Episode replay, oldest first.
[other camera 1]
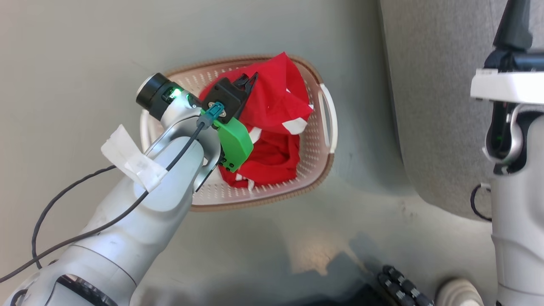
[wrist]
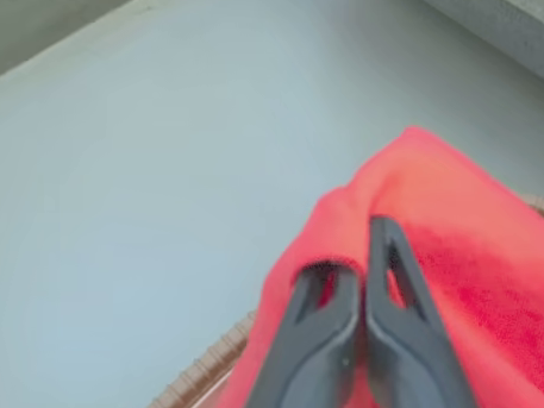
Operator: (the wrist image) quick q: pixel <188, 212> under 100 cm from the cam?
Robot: Yes.
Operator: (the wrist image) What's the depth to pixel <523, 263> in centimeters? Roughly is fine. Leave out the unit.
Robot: 11
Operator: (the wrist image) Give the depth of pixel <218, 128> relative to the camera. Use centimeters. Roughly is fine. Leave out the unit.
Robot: 44
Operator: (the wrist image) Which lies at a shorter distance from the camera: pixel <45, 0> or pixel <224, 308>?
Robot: pixel <224, 308>
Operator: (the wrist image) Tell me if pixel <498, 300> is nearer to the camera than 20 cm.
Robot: Yes.
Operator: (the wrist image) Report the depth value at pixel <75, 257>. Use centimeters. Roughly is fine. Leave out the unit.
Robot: 39
